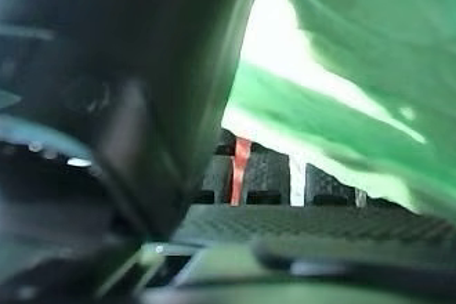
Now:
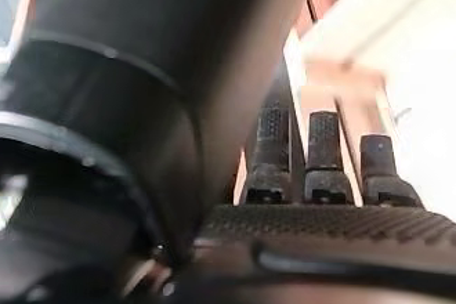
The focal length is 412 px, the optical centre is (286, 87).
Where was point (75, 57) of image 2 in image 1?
on the gripper
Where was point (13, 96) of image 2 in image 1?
on the gripper
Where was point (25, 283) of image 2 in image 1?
on the gripper
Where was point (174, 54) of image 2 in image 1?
on the gripper
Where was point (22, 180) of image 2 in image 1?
on the gripper
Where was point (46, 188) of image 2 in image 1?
on the gripper
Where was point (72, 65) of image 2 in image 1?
on the gripper
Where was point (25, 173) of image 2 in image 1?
on the gripper
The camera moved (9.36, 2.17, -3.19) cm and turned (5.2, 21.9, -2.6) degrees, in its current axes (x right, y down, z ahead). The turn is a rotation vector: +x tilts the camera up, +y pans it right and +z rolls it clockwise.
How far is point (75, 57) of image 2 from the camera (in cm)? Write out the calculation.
Match in image 1: it moves with the camera, so can't triangulate
Estimated depth: about 5.3 cm
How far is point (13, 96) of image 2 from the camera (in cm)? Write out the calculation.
Match in image 1: it moves with the camera, so can't triangulate
Estimated depth: about 5.0 cm
